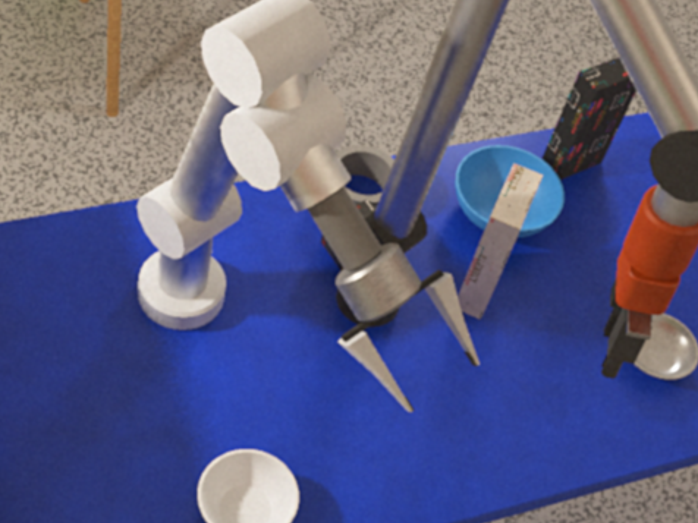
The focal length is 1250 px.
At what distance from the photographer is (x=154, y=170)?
2.740 metres

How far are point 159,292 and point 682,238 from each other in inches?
25.76

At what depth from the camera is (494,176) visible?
1.731 meters

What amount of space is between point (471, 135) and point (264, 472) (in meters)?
1.693

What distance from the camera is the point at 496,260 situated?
150.4 centimetres

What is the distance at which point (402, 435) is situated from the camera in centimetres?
147.9

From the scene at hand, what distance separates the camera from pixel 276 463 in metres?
1.388

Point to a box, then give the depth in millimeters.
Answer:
(590, 119), 1669 millimeters

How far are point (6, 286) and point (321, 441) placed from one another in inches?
16.78

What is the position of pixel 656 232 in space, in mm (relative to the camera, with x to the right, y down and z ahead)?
(272, -26, 1116)

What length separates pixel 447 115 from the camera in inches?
49.80

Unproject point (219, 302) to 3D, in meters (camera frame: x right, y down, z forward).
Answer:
(-0.157, 0.050, 1.515)

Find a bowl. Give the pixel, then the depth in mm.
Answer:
[669,349], 1614 mm

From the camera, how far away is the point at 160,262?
4.830ft

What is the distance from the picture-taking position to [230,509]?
1383 mm
